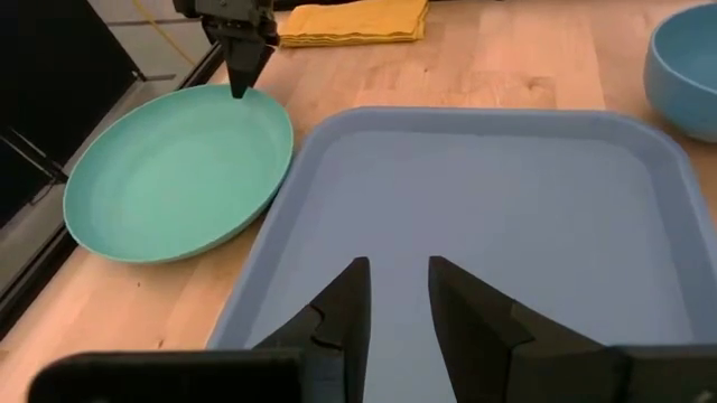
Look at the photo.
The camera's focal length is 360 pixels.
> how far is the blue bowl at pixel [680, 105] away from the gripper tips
0.345 m
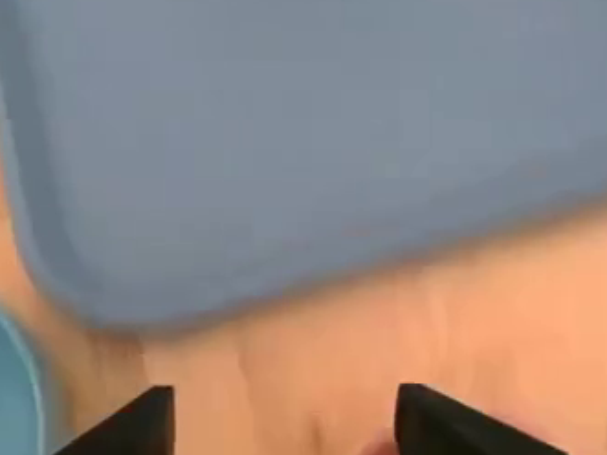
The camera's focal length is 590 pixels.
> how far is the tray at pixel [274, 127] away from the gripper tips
0.215 m
